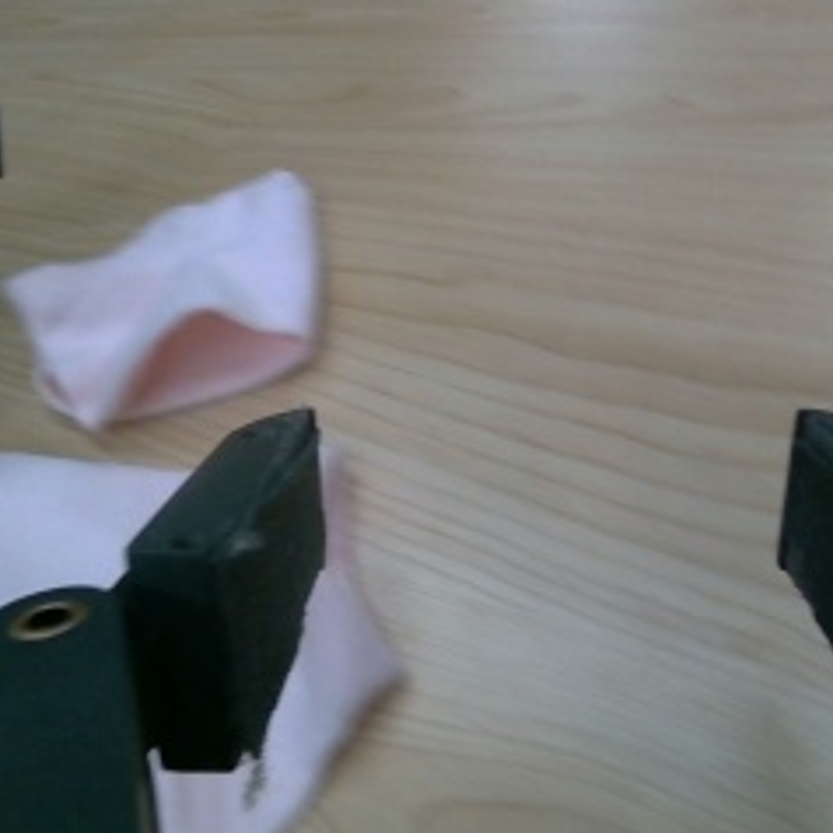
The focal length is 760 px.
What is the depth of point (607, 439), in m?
0.178
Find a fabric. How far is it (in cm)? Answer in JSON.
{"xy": [169, 323], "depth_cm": 22.6}
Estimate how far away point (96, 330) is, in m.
0.239
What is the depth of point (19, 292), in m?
0.263
